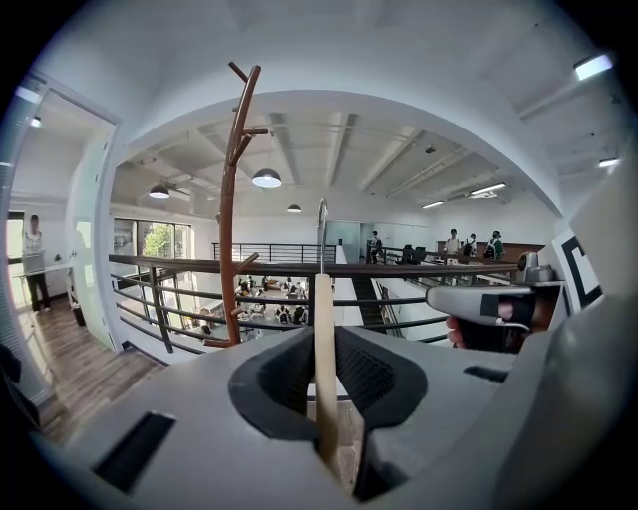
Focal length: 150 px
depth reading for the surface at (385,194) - 6.49 meters.
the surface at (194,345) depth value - 1.02 meters.
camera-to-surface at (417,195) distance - 5.95 meters.
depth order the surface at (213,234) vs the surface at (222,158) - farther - The surface at (213,234).
